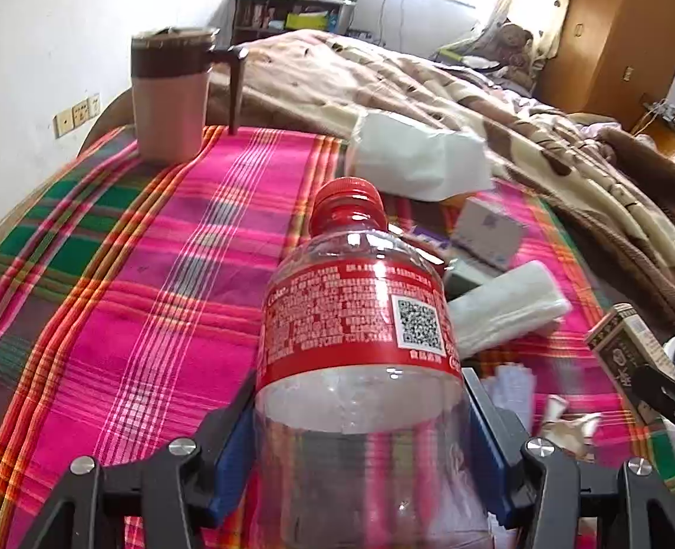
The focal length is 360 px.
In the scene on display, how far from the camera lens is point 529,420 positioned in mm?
166

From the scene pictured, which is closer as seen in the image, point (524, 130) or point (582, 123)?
point (524, 130)

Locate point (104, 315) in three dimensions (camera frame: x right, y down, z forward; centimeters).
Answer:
(-14.6, 2.4, 19.2)

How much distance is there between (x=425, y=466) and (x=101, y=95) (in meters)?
1.604

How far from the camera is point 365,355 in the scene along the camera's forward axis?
0.085 m

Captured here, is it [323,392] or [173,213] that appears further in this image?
[173,213]

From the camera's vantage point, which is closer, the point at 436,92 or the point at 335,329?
the point at 335,329

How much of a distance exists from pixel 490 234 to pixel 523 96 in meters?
2.217

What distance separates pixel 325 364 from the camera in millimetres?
86

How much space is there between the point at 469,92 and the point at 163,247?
39.78 inches

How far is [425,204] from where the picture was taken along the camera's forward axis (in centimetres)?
34.9

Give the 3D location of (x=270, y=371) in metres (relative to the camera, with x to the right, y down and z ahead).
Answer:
(-0.018, 0.026, 0.094)

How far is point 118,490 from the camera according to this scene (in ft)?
0.204

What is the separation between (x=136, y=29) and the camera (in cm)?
111.2

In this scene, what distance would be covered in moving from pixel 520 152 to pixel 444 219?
1.675 ft

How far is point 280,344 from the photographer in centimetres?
9.7

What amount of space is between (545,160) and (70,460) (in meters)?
0.861

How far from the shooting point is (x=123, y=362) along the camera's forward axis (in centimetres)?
17.6

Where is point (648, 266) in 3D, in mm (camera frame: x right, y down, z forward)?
(555, -18, 476)

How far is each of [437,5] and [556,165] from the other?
211.9cm

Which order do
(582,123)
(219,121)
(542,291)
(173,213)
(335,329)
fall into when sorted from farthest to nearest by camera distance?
(582,123) > (219,121) > (173,213) > (542,291) > (335,329)

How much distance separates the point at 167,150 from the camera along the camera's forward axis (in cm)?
32.1

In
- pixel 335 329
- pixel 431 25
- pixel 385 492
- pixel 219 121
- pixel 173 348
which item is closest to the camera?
pixel 385 492
